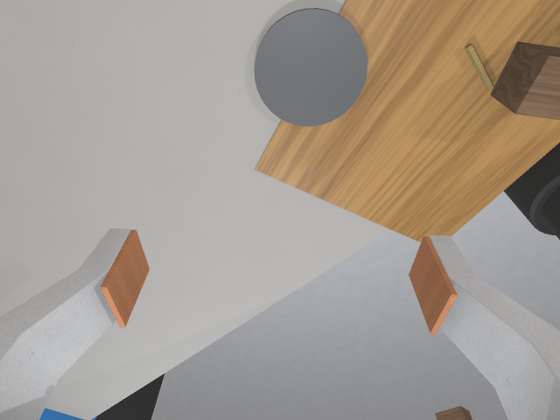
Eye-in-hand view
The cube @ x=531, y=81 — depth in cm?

22.8 centimeters

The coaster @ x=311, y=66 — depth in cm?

25.7 centimeters

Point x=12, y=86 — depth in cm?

27.9 centimeters

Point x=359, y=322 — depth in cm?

204.2 centimeters

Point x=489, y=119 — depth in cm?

28.3 centimeters

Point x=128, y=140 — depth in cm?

30.7 centimeters

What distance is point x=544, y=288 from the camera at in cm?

179.3 centimeters

